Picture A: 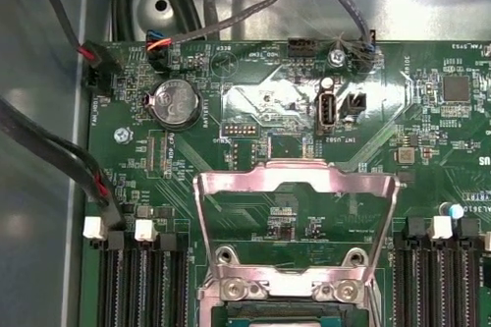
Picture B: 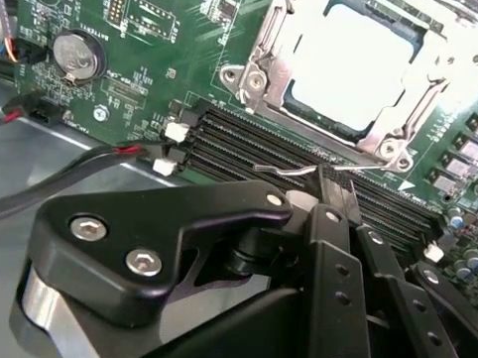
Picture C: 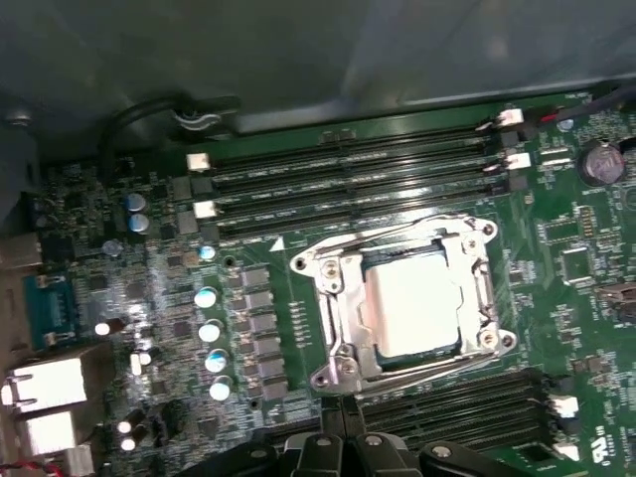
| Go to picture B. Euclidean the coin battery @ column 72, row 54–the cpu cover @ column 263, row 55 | 0.087 m |
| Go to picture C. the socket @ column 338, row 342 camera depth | 0.180 m |
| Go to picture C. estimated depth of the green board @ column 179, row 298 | 0.177 m |
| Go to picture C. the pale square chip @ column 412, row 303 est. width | 0.045 m |
